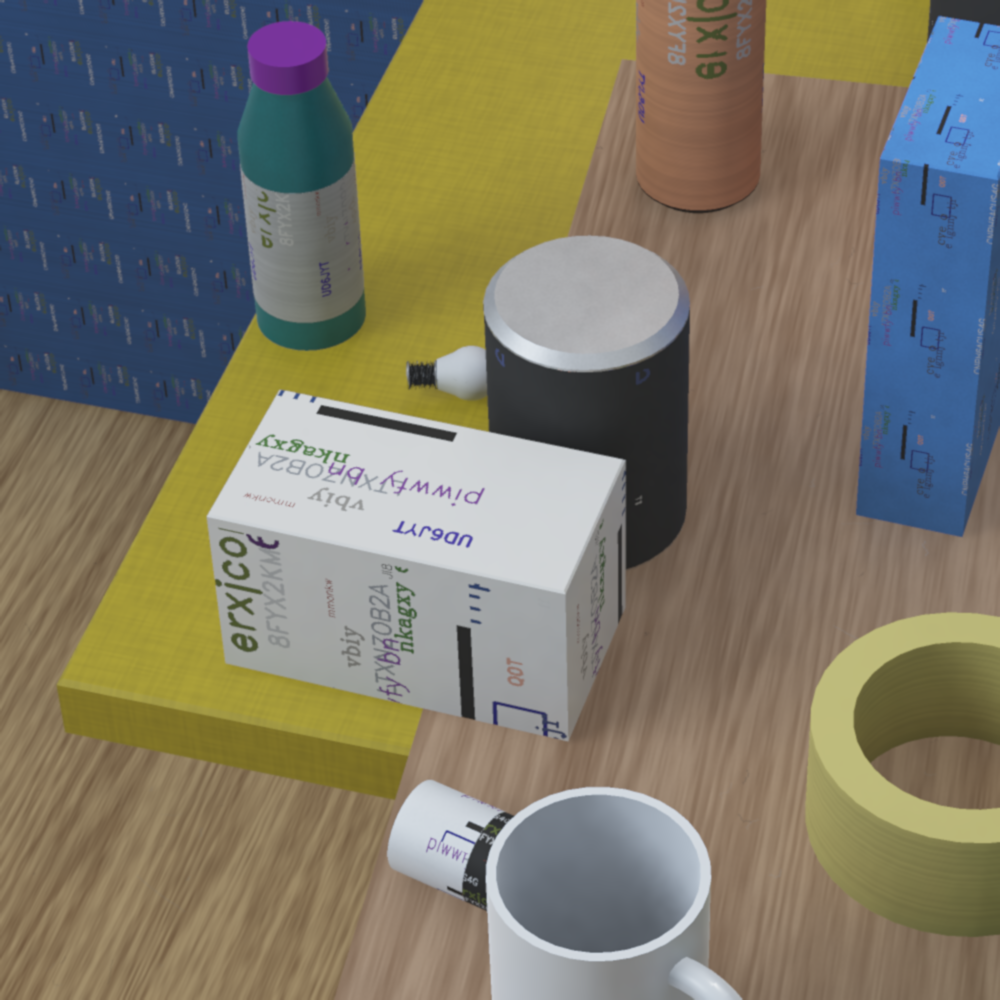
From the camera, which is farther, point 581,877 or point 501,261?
point 501,261

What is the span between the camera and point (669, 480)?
116.2 cm

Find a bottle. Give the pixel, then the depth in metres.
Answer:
(300,193), 1.226 metres

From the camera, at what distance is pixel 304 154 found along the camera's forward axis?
3.986 feet

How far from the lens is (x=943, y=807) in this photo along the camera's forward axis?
103.1cm

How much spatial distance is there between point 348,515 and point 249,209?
19.4 centimetres

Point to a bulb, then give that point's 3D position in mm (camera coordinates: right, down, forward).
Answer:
(453, 374), at (-18, -49, 1243)

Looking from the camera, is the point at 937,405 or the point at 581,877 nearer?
the point at 581,877

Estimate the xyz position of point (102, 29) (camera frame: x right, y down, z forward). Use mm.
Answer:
(-288, -341, 2287)

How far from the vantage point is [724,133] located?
130.6 centimetres

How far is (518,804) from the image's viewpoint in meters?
1.10

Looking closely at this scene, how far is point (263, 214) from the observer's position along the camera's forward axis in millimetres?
1238

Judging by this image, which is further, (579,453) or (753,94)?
(753,94)

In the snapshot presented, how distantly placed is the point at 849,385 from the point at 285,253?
230 mm

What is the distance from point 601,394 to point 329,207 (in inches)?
6.95

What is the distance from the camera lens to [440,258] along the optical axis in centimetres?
132.1

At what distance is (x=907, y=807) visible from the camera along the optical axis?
3.385 feet

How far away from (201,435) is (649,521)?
0.634ft

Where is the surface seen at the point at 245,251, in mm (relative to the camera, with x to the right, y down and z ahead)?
(-193, -188, 2394)
